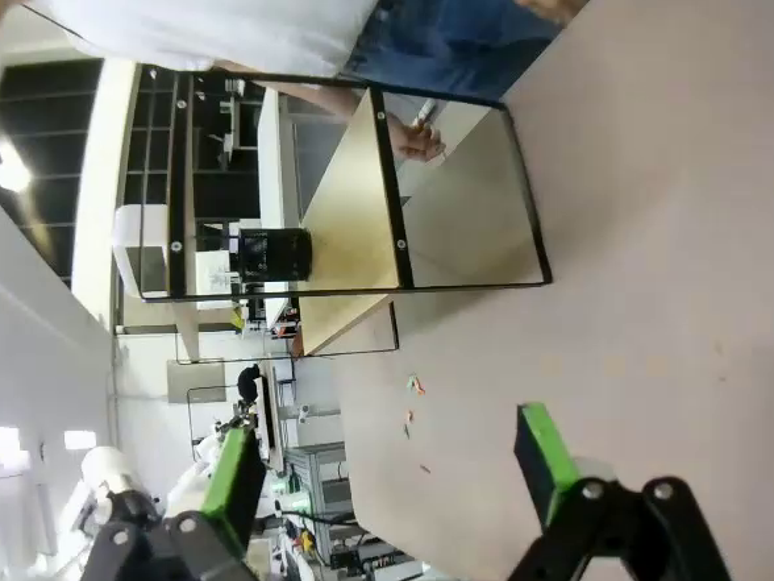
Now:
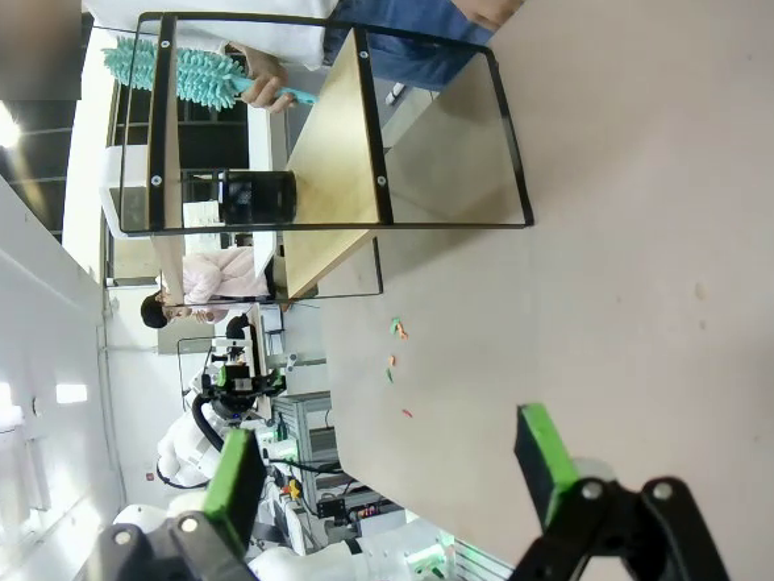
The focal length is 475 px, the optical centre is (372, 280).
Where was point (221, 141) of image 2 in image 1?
[231, 191]
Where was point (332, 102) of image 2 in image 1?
[350, 159]
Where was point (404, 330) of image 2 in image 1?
[421, 386]
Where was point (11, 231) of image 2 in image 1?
[21, 276]
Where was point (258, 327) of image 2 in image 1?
[270, 379]
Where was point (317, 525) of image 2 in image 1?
[330, 575]
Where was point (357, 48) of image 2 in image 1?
[374, 108]
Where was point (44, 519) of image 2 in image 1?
[51, 564]
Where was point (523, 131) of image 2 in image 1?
[540, 188]
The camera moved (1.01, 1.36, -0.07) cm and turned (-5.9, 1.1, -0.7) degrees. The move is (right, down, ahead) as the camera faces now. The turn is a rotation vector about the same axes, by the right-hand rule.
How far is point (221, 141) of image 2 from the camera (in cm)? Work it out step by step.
Same point in image 1: (231, 191)
Lens distortion: too large to triangulate
Depth by eye ≈ 627.4 cm
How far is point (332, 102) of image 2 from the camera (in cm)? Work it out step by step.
Same point in image 1: (350, 159)
Lens distortion: too large to triangulate
Depth by eye ≈ 47.4 cm
